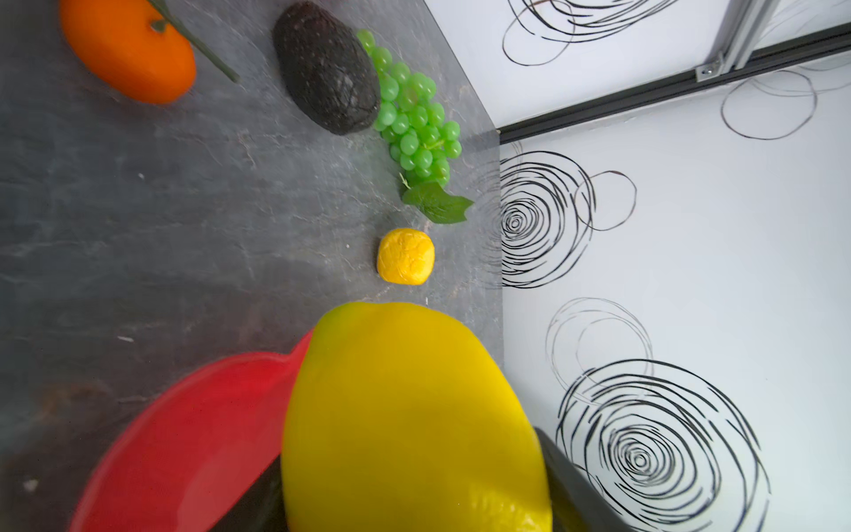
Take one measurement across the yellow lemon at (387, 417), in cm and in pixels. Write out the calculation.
Actual size ≈ 5.8 cm
Edge pixels: (286, 417), (526, 417)
Apparent size = 526 − 286 = 240 px
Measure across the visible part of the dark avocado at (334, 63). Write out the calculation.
Actual size ≈ 5.8 cm
Edge pixels: (288, 92), (362, 46)
Apparent size = √((362 − 288)² + (92 − 46)²) = 87 px
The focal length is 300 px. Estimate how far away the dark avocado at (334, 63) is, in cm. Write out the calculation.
Depth = focal length × actual size ÷ apparent size = 300 × 5.8 ÷ 87 = 20.0 cm
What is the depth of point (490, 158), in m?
0.635
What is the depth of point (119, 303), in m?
0.134
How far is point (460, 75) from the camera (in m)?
0.513
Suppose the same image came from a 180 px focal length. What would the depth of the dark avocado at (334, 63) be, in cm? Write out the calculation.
Depth = focal length × actual size ÷ apparent size = 180 × 5.8 ÷ 87 = 12.0 cm
